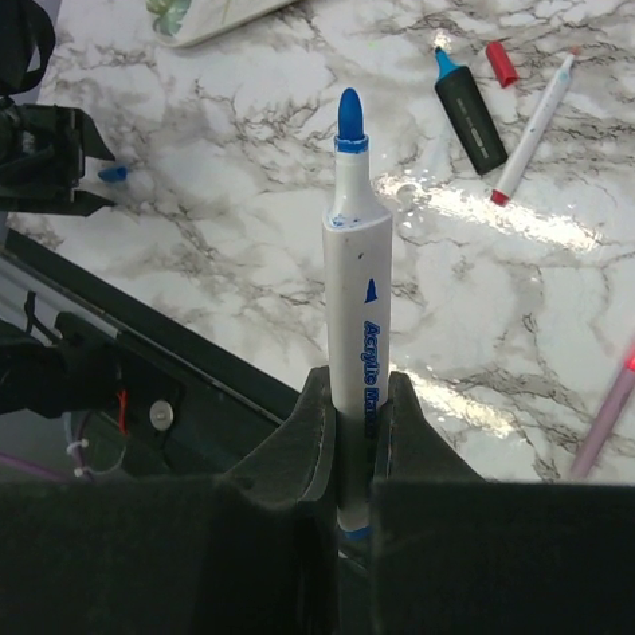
Sliding the dark marker at x=470, y=112 toward the pink pen at x=614, y=407? Push it left or right, as the camera sees it?
A. right
B. left
Answer: A
If the pink pen at x=614, y=407 were turned to face the red cap at x=501, y=62, would it be facing to the left or right in the photo?
A. left
B. right
Answer: A
Which vertical edge of the picture, right or left, is furthest from the white red-tipped pen at x=536, y=125?
A. right
B. left
Answer: B
